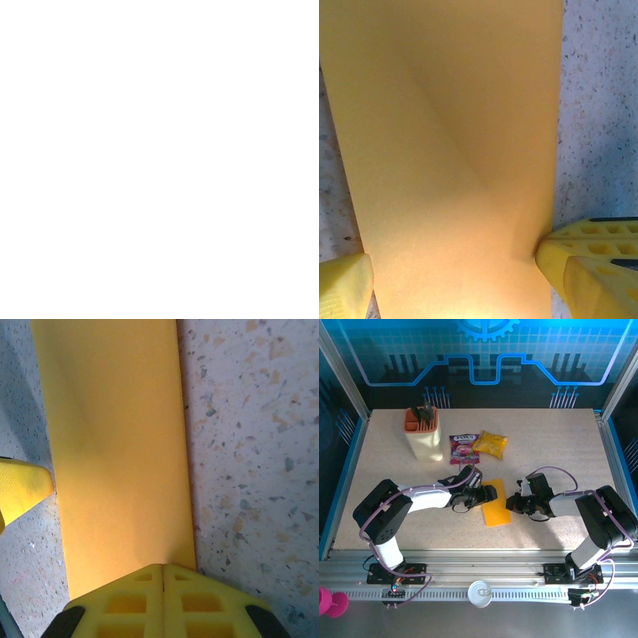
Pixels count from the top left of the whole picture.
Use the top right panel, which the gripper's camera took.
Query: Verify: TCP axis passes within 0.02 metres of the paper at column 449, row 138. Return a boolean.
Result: false
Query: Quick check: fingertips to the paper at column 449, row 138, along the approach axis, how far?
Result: 0.034 metres
